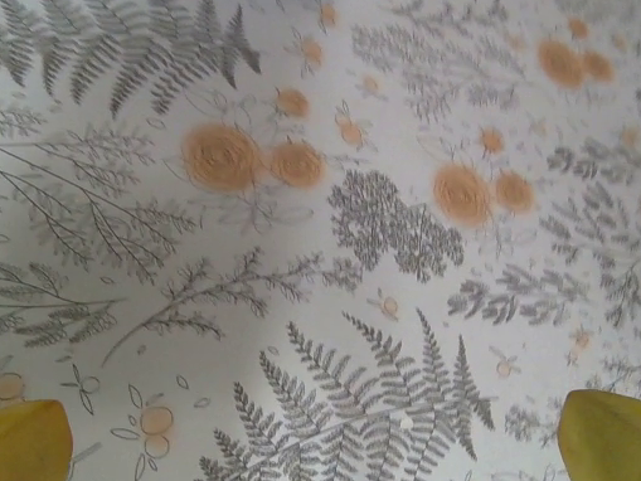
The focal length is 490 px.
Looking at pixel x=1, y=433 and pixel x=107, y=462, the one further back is pixel x=107, y=462.
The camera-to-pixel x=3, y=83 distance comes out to 0.224 metres.
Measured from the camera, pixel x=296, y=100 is 0.283 metres away.
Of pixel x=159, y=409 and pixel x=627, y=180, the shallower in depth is pixel x=159, y=409.
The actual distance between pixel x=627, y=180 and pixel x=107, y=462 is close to 0.381 metres.
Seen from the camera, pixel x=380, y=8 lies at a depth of 0.337 metres.
